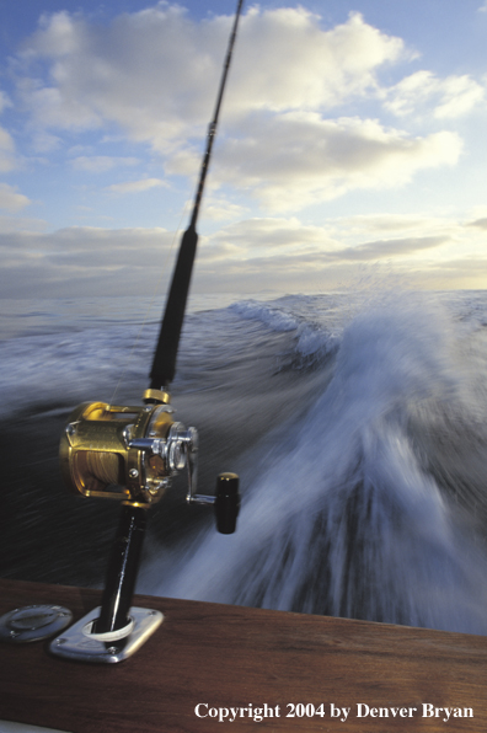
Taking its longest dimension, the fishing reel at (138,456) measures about 16.7 centimetres.
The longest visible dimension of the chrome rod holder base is 11.0 centimetres.
